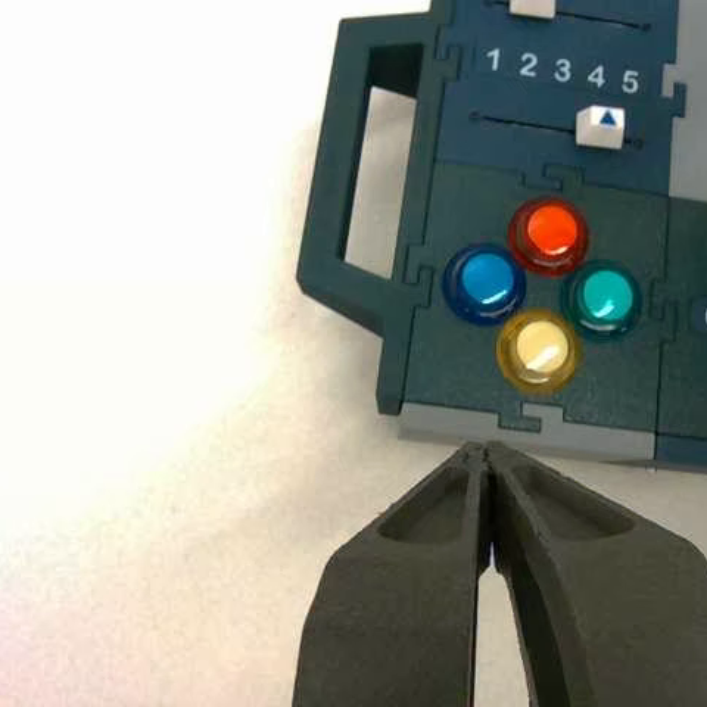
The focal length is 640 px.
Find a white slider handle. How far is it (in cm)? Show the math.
Pixel: (601, 124)
Edge pixels: (576, 128), (623, 128)
Size in pixels = 623 - 576 = 47 px
Actual size ~ 1.8 cm
Depth = focal length * actual size / size in pixels = 640 * 1.8 / 47 = 24.5 cm
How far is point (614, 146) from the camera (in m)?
0.26
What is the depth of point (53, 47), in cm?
34.2
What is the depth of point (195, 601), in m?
0.30
